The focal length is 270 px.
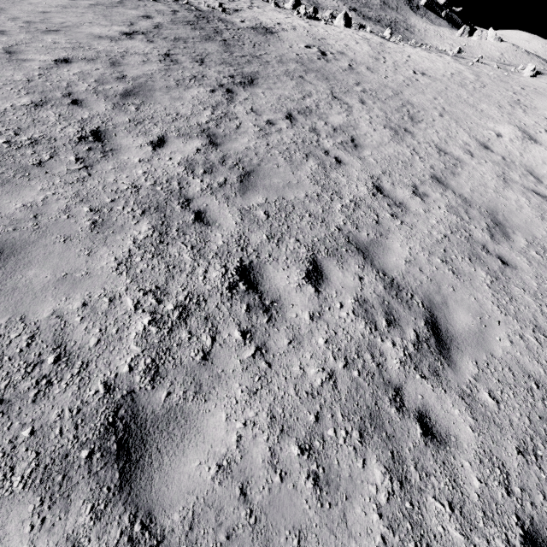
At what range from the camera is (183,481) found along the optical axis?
2.32m

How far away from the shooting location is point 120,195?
4.28 m

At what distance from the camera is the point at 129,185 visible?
446 cm

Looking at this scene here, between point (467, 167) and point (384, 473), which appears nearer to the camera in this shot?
point (384, 473)

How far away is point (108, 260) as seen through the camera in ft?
11.5

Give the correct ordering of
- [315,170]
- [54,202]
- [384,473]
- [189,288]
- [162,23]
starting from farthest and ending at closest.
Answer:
[162,23], [315,170], [54,202], [189,288], [384,473]

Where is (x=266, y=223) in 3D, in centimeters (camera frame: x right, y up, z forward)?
(-12, 84, 462)

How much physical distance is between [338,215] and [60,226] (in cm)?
443

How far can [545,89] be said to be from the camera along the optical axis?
15.2m

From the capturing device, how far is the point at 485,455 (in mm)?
3016

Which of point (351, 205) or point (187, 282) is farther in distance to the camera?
point (351, 205)

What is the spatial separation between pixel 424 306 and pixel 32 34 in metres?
11.6

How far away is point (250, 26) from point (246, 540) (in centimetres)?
2071

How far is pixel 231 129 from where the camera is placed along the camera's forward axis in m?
6.51

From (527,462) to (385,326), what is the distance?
2.03 m

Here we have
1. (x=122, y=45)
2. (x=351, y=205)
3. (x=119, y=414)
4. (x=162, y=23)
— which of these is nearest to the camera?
(x=119, y=414)

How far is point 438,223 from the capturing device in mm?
5766

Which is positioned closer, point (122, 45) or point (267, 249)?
point (267, 249)

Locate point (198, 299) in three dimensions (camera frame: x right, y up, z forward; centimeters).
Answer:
(-94, -33, 344)

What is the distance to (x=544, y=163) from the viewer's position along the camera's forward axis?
9.07 m

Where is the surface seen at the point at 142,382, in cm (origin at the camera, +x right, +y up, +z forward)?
(-130, -108, 272)

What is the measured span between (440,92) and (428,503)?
16293mm

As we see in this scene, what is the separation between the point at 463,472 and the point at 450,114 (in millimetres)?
12900
